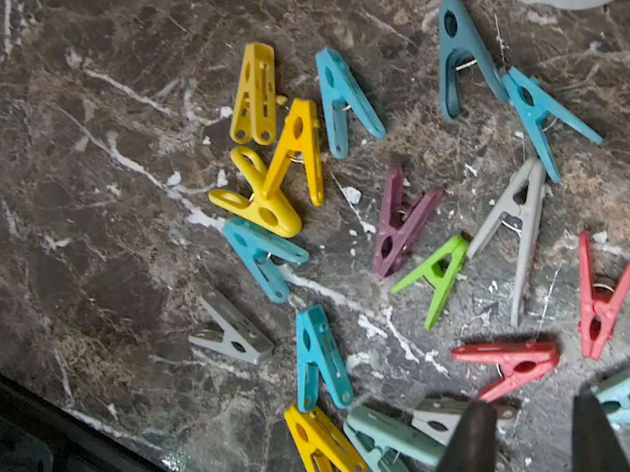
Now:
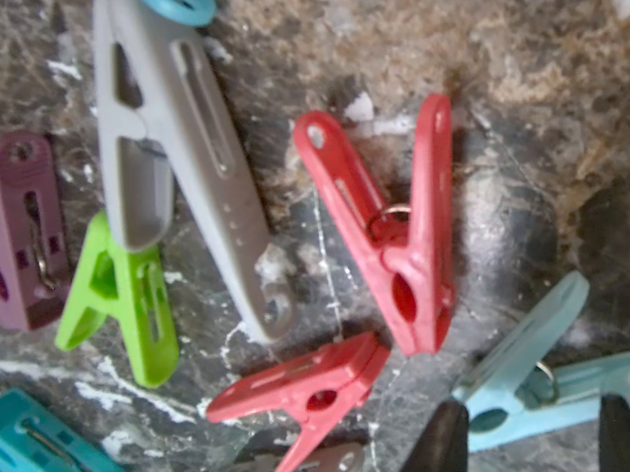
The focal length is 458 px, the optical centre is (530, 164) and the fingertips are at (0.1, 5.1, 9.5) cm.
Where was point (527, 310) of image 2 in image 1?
out of view
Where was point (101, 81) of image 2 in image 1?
[509, 190]
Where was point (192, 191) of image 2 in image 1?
[523, 246]
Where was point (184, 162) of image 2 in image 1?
[527, 233]
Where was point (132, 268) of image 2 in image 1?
[457, 266]
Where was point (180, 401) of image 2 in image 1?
[418, 346]
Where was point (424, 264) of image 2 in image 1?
[611, 317]
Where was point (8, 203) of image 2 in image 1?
[423, 215]
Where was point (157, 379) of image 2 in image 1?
[431, 327]
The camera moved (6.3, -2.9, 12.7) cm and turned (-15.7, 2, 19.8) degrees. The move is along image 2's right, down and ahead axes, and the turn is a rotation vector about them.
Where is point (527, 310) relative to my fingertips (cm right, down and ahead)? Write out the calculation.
Match in image 1: out of view, so can't triangulate
Depth by eye ~ 11.1 cm
Right of the camera ~ -0.1 cm
Down from the camera ~ 3.3 cm
Offset = (right, down, depth) - fingertips = (-0.1, 3.3, 11.1) - (0.1, 5.1, 9.5) = (-0.2, -1.8, 1.6) cm
Would the fingertips close on that exact spot? no
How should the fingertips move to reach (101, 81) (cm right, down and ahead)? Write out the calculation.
Match in image 1: (509, 190)
Lens distortion: small
Without the rotation = (509, 190) rotated by (15.7, -2, -19.8) degrees = (481, 74)
Shift in x = 481 - 101 = 380 px
Pixels from centre = 481 - 530 = -49 px
Depth = (focal length * move right - pixels from centre * move ahead) / shift = (458 * 6.3 - (-49) * 12.7) / 380 = (2885.4 - (-622.3)) / 380 = 3507.7 / 380 = 9.2 cm
Right of the camera = (x - centre x) * depth / focal length = (101 - 530) * 9.2 / 458 = -8.6 cm
Down from the camera = (y - centre y) * depth / focal length = (81 - 164) * 9.2 / 458 = -1.7 cm
Offset = (right, down, depth) - fingertips = (-8.6, -1.7, 9.2) - (0.1, 5.1, 9.5) = (-8.7, -6.8, -0.3) cm
Would the fingertips close on that exact spot? no
